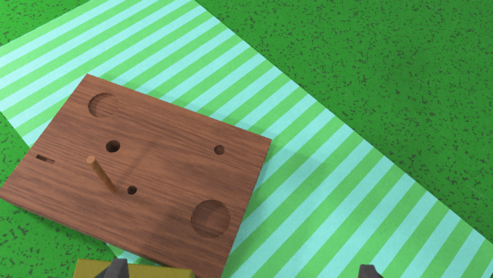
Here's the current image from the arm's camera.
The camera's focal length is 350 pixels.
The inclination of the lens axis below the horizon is 62°.
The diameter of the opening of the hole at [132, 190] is 0.9 cm.
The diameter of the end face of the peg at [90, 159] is 0.6 cm.
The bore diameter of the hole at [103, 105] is 3.1 cm.
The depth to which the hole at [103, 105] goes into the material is 0.4 cm.
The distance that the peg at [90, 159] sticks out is 6.7 cm.
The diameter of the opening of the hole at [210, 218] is 3.5 cm.
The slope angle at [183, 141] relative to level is 0°.
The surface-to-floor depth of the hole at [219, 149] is 0.6 cm.
